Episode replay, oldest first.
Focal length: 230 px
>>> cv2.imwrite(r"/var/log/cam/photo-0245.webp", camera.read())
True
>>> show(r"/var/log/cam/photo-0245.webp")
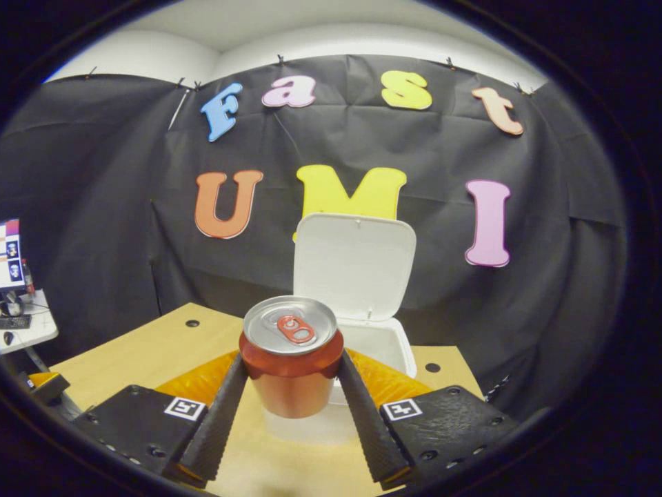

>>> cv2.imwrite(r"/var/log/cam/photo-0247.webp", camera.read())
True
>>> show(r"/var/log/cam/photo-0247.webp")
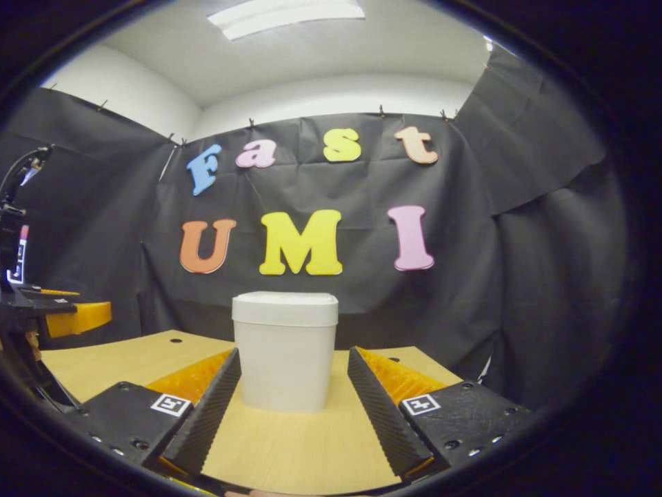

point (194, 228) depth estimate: 38 inches.
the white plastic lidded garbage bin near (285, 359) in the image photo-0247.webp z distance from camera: 13 inches.
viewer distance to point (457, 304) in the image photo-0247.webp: 31 inches.
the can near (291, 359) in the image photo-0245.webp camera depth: 4 inches.
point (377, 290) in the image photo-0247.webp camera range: 33 inches.
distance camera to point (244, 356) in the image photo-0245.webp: 4 inches.
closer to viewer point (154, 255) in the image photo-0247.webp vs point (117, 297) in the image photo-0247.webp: Point (117, 297) in the image photo-0247.webp.
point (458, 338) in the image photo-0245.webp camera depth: 25 inches.
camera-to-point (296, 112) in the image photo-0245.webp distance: 27 inches.
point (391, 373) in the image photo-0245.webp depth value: 4 inches.
